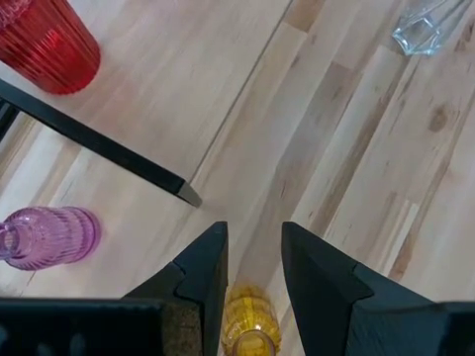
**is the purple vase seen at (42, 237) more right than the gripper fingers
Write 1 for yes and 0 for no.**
0

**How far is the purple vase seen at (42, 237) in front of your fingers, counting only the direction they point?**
6.1 inches

